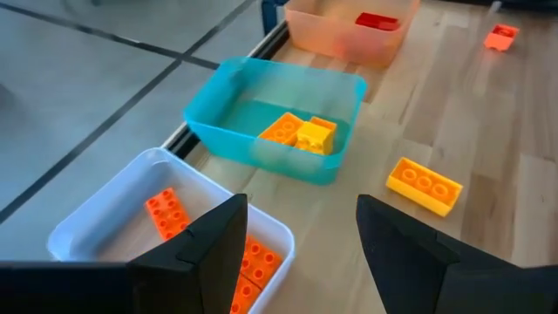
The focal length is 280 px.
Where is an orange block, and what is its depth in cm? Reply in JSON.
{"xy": [163, 206], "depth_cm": 30.1}
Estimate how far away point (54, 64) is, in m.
2.21
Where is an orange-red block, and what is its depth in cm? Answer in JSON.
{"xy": [262, 262], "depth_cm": 25.5}
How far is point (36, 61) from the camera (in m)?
2.25
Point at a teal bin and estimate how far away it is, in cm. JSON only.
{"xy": [256, 88], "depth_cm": 40.8}
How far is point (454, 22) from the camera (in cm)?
49.5
